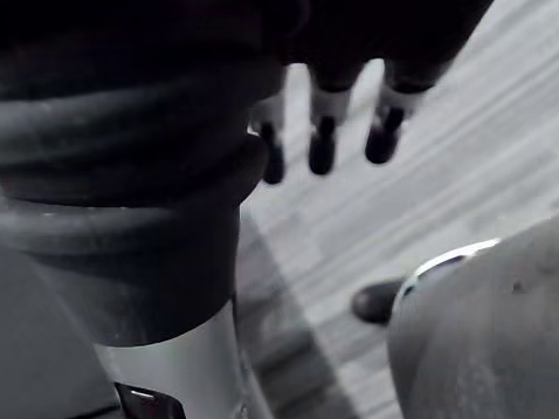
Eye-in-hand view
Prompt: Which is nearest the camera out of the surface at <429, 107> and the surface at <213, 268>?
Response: surface at <213, 268>

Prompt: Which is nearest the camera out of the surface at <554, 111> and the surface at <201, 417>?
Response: surface at <201, 417>

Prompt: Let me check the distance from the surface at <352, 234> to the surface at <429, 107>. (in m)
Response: 0.247

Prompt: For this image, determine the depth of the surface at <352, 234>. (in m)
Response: 0.590

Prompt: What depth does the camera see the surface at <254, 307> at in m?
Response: 0.654

